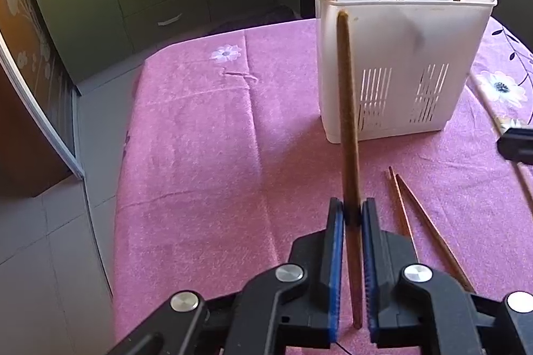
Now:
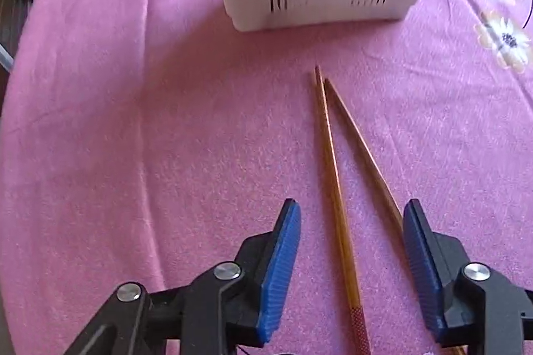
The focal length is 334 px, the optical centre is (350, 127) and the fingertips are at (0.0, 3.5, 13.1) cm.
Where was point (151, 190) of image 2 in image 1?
[280, 251]
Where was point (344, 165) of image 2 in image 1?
[415, 229]
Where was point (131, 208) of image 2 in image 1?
[263, 263]
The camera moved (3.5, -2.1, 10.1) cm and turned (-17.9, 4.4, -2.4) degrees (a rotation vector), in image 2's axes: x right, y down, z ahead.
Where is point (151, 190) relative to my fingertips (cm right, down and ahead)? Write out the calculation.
In image 1: (280, 251)
Lens distortion: too large to triangulate
Depth ≈ 16.6 cm
Right of the camera ≈ -11.5 cm
Down from the camera ≈ 3.6 cm
Offset = (right, down, depth) − fingertips = (-11.5, 3.6, 16.6) − (0.0, 3.5, 13.1) = (-11.5, 0.1, 3.5) cm
Would the fingertips close on that exact spot? no
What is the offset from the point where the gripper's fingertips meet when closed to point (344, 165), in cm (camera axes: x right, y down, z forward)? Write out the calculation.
In image 1: (415, 229)
Lens distortion: too large to triangulate
Depth ≈ 19.0 cm
Right of the camera = (x − centre x) × depth ÷ focal length = (344 − 350) × 19.0 ÷ 334 = -0.3 cm
Down from the camera = (y − centre y) × depth ÷ focal length = (165 − 127) × 19.0 ÷ 334 = 2.2 cm
Offset = (right, down, depth) − fingertips = (-0.3, 2.2, 19.0) − (0.0, 3.5, 13.1) = (-0.3, -1.3, 5.9) cm
Would the fingertips close on that exact spot? no
